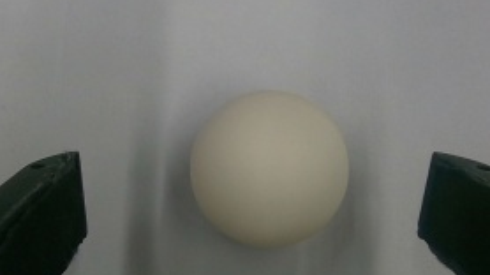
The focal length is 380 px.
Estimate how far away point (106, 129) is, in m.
0.131
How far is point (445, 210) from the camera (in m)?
0.083
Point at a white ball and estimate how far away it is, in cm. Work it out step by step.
Pixel: (268, 159)
Edge pixels: (191, 169), (348, 169)
Apparent size = 348 − 191 = 157 px
Actual size ≈ 3.9 cm
Depth = focal length × actual size / apparent size = 380 × 3.9 / 157 = 9.4 cm
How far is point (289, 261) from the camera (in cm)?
12.3
